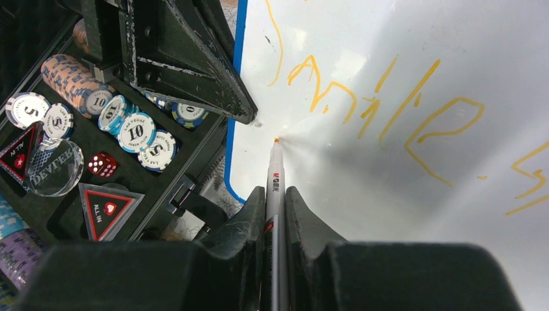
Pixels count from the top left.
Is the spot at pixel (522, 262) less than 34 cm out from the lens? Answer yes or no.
yes
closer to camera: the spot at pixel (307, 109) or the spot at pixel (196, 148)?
the spot at pixel (307, 109)
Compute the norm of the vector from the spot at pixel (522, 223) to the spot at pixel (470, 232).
2.4 cm
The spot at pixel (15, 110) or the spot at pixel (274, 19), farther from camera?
the spot at pixel (15, 110)
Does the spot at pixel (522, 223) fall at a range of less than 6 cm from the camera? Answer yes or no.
no
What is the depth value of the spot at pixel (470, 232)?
15.8 cm
